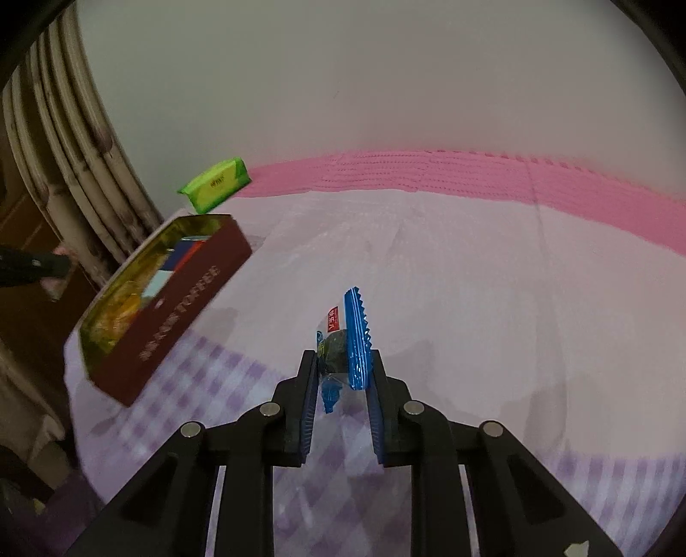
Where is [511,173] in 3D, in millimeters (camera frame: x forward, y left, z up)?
(273, -224, 156)

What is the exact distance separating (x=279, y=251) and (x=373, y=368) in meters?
0.20

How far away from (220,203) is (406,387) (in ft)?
1.63

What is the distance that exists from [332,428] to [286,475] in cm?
4.0

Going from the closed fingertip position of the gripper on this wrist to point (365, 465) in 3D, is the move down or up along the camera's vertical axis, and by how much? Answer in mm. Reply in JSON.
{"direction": "down", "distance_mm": 56}

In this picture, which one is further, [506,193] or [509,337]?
[506,193]

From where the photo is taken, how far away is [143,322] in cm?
18.8

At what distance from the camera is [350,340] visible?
11.2cm

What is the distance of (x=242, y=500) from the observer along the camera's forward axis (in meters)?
0.04

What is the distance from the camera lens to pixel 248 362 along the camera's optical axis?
18.3 centimetres

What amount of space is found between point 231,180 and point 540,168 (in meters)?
0.53

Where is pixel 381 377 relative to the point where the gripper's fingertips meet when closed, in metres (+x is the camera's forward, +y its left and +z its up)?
(-0.034, -0.014, 0.004)

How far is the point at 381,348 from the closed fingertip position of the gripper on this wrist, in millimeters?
44

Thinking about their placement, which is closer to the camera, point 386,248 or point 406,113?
point 386,248

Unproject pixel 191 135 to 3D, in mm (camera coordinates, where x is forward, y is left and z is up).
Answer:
(533, 402, 416)

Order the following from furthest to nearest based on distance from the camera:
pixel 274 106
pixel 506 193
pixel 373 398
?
pixel 274 106 > pixel 506 193 > pixel 373 398

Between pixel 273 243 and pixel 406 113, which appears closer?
pixel 273 243

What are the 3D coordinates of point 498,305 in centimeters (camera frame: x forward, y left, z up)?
(16.2, -10.9, -1.0)

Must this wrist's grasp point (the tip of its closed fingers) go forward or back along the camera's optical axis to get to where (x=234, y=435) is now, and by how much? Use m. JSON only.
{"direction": "back", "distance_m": 0.066}

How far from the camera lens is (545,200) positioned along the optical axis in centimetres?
22.3

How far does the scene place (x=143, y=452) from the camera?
13.9cm

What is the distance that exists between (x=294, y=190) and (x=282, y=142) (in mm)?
177

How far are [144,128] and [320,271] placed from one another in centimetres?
87.4

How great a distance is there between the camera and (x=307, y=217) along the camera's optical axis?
308mm

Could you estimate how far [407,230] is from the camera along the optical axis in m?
0.24

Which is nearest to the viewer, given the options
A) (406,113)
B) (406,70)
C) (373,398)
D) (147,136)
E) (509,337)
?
(373,398)

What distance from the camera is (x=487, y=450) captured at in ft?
0.18
